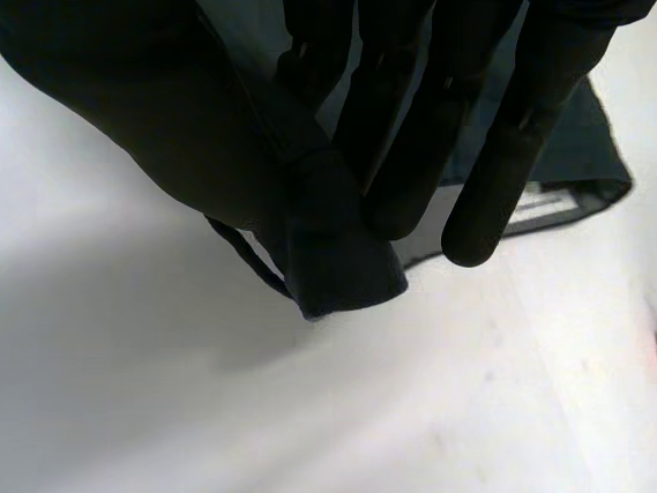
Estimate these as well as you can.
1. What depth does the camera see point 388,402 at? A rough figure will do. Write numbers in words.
twenty-four centimetres
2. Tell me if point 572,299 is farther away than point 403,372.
yes
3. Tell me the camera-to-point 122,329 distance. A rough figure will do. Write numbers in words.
nineteen centimetres
